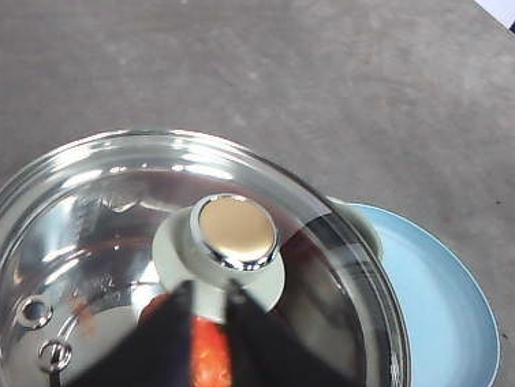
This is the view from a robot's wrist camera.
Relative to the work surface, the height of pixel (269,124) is 0.0 cm.
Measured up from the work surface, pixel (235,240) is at 19.4 cm.
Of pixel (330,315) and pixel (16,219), pixel (16,219) is higher.
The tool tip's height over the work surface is 29.8 cm.
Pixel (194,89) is 0.0 cm above the work surface.
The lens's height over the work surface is 40.7 cm.
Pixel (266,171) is 13.8 cm above the work surface.
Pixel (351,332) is 11.9 cm above the work surface.
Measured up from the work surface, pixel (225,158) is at 13.7 cm.
